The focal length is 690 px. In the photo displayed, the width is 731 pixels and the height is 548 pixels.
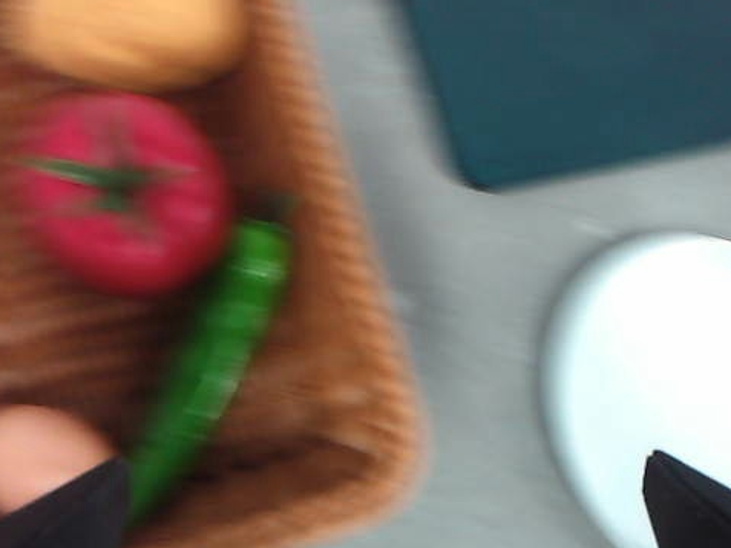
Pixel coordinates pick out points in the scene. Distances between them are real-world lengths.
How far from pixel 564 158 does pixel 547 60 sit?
6.6cm

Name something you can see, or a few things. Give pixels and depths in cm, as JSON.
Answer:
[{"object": "dark rectangular tray", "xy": [601, 52], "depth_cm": 42.7}, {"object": "wicker basket", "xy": [347, 400], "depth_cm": 30.0}, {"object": "white plate", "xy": [701, 384], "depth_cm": 36.3}, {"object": "green chili pepper", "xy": [209, 358], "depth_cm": 29.8}, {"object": "egg", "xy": [31, 456], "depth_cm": 26.7}, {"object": "tomato", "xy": [124, 193], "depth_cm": 27.9}]

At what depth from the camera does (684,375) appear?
36.4 cm

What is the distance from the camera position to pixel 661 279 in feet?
1.239

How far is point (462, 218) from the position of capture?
0.380 metres

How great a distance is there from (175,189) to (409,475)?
14.8 centimetres

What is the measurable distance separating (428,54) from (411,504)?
250mm

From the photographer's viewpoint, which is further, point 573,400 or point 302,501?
point 573,400

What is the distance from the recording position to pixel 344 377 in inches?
11.80

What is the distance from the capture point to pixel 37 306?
0.322 metres

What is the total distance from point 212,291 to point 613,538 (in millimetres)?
224

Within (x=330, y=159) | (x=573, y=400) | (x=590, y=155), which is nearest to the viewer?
(x=330, y=159)

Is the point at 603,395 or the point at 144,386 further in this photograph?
the point at 603,395

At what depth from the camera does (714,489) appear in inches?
4.01

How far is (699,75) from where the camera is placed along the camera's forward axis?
1.418 ft

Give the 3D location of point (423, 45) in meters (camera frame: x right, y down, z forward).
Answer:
(0.034, -0.132, 0.408)

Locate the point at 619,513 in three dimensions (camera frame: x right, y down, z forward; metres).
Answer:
(0.124, 0.117, 0.332)

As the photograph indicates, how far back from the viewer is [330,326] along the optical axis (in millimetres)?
305
